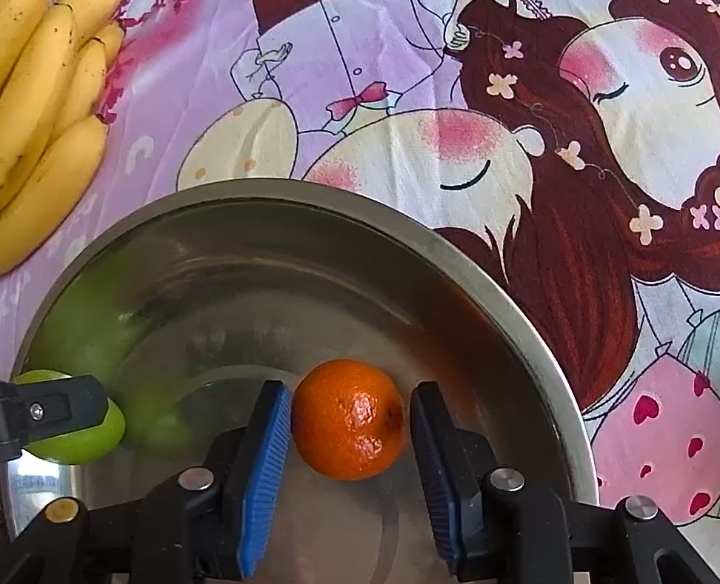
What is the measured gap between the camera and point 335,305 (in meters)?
0.162

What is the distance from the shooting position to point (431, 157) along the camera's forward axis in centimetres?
16.2

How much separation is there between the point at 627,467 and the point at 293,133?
18.0cm

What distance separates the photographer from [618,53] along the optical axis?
0.494ft

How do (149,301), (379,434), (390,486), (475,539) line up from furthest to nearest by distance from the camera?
(149,301) > (390,486) > (379,434) > (475,539)

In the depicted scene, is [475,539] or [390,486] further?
[390,486]

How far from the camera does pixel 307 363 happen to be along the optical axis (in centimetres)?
16.3

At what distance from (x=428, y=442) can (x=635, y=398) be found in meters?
0.084

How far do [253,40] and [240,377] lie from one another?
0.171 m

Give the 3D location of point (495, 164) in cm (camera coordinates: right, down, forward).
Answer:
(4.9, -4.6, 15.6)

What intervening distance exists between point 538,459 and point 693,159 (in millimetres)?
126

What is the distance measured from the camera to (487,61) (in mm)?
167

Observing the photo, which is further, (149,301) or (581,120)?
(149,301)

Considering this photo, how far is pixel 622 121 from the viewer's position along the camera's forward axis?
0.145 metres

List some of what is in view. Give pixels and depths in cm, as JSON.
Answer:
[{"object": "mandarin", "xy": [348, 419], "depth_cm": 12.3}]

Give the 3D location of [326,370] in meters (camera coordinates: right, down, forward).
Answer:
(-0.010, 0.023, 0.131)

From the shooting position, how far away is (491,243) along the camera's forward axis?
15.1cm

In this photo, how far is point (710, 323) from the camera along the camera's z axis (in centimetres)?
12.5
